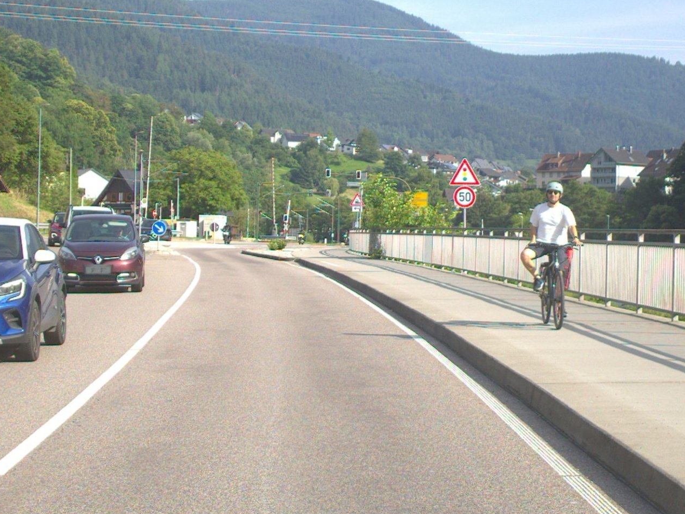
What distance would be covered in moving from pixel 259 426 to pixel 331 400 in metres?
2.11

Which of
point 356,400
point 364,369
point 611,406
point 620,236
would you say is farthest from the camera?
point 620,236

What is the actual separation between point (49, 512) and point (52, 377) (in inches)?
325

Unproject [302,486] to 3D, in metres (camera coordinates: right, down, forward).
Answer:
(-0.23, 1.30, 10.61)

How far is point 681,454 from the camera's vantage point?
34.7 feet

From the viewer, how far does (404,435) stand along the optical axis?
1333 cm

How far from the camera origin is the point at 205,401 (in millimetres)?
15586

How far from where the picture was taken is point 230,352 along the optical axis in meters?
21.1

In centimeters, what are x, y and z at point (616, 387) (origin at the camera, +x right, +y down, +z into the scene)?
(218, 103, 1477)

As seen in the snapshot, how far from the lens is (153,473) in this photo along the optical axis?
11110 millimetres

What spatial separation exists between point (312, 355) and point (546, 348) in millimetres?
2859

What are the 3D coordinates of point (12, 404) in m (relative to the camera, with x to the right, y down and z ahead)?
(-2.73, 1.21, 15.36)

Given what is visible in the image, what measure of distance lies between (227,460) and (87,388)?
197 inches

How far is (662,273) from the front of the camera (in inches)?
1016

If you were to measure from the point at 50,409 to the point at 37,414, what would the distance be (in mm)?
330

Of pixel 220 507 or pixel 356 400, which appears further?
pixel 356 400

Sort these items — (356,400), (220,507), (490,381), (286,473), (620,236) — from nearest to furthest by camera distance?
(220,507) → (286,473) → (356,400) → (490,381) → (620,236)

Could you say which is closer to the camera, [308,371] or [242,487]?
[242,487]

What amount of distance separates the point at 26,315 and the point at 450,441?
834cm

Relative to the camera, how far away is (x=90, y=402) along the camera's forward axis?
15.4 m

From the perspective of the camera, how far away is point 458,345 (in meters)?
22.7

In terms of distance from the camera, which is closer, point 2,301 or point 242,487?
point 242,487

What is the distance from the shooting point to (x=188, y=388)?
54.4 ft
